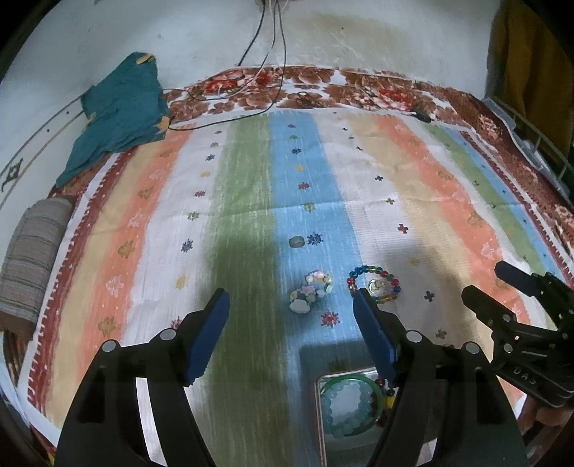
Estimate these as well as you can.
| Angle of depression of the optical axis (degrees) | 53 |
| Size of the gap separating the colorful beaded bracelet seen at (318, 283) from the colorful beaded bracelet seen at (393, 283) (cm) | 2.1 |
